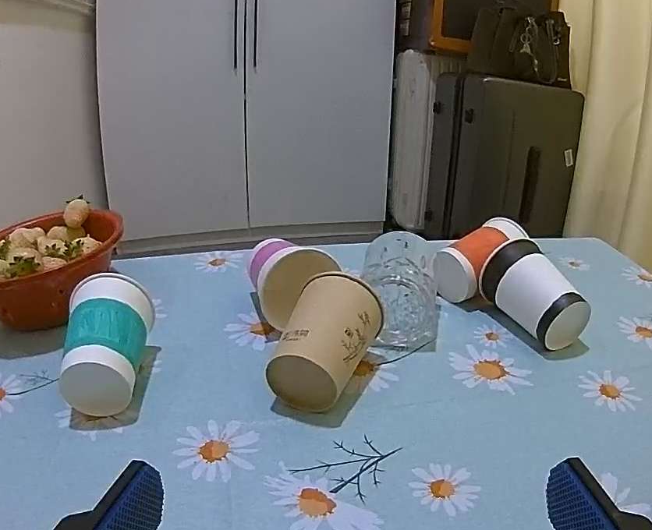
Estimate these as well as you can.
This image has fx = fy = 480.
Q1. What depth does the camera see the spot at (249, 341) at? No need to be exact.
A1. About 403 millimetres.

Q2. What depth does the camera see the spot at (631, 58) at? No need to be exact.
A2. About 999 millimetres.

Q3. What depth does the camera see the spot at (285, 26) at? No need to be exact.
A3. About 1458 millimetres.

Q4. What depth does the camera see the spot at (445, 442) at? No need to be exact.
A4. About 292 millimetres.

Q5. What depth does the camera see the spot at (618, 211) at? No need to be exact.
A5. About 1126 millimetres.

